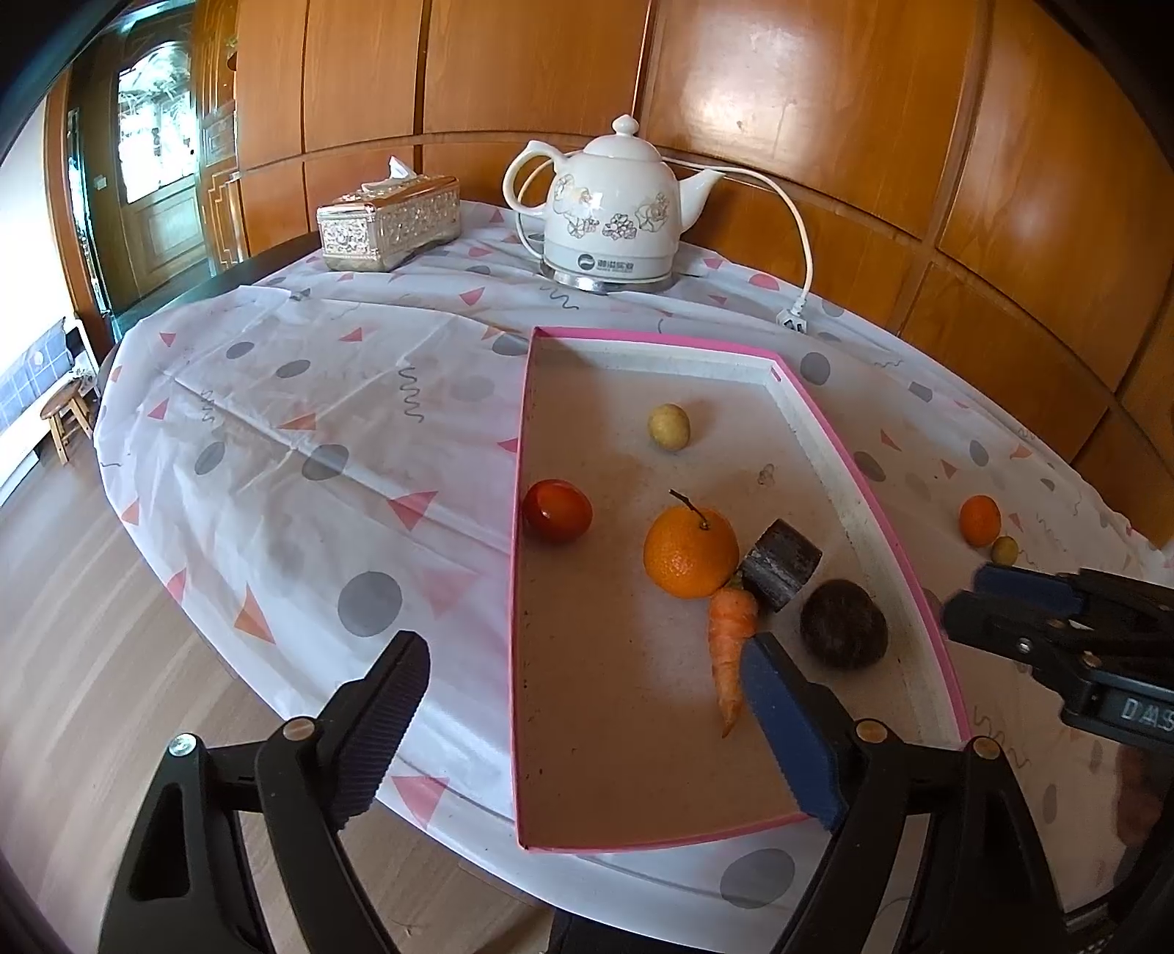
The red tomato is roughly 3 cm across.
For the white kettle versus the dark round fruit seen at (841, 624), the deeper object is the white kettle.
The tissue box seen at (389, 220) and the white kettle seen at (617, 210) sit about 27 cm from each other.
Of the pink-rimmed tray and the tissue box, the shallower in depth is the pink-rimmed tray.
